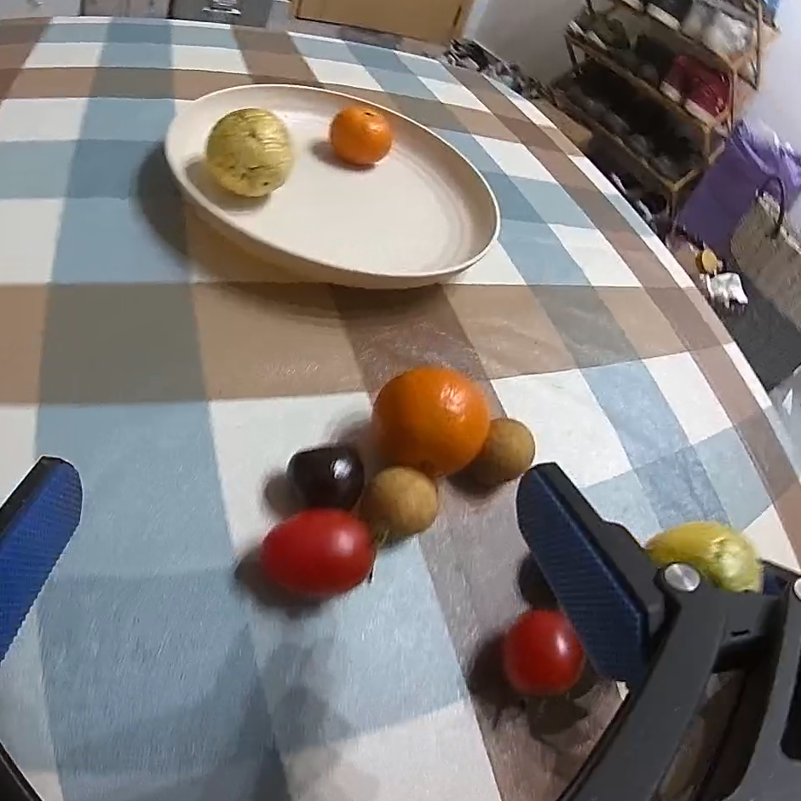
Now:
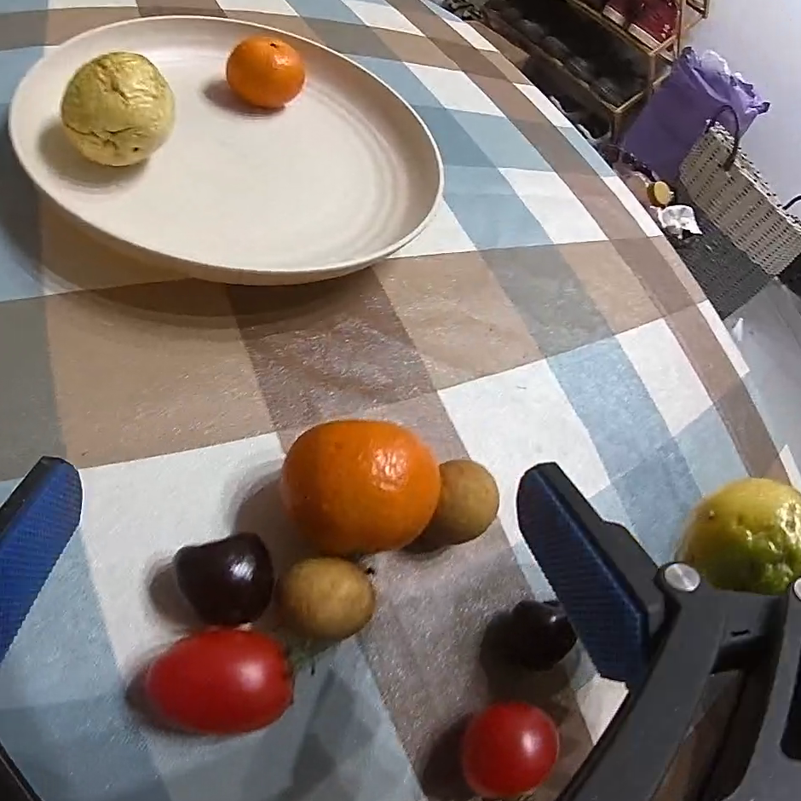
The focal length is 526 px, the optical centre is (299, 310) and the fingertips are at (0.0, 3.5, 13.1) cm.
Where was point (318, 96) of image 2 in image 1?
[401, 158]
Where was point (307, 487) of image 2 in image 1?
[391, 408]
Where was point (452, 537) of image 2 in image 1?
[498, 474]
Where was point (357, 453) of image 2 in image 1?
[430, 384]
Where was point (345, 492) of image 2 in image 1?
[420, 409]
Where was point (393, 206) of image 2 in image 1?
[461, 241]
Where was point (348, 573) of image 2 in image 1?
[420, 476]
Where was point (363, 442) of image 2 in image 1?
[435, 378]
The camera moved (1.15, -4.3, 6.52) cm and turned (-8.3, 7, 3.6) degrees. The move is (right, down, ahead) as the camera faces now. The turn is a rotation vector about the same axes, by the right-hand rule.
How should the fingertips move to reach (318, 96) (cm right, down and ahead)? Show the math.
Same point in image 1: (401, 158)
Lens distortion: too large to triangulate
Depth ~ 32.9 cm
Right of the camera ~ 1.3 cm
Down from the camera ~ -14.2 cm
Offset = (right, down, depth) - fingertips = (1.3, -14.2, 32.9) - (0.0, 3.5, 13.1) = (1.3, -17.7, 19.8) cm
Would the fingertips close on that exact spot? no
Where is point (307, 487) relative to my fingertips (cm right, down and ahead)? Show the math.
Same point in image 1: (391, 408)
Lens distortion: small
Corrected for the turn = (391, 408) rotated by (8.3, -7, -3.6) degrees = (328, 326)
Shift in y = 326 - 487 = -161 px
Pixels from centre = 326 - 310 = 16 px
Depth = (focal length * move down - pixels from centre * move ahead) / shift = (526 * (-4.3) - 16 * 6.52) / (-161) = (-2261.8 - 104.32) / (-161) = -2366.12 / (-161) = 14.7 cm
Right of the camera ~ 0.2 cm
Down from the camera ~ 5.2 cm
Offset = (right, down, depth) - fingertips = (0.2, 5.2, 14.7) - (0.0, 3.5, 13.1) = (0.2, 1.7, 1.6) cm
Would the fingertips close on that exact spot? no
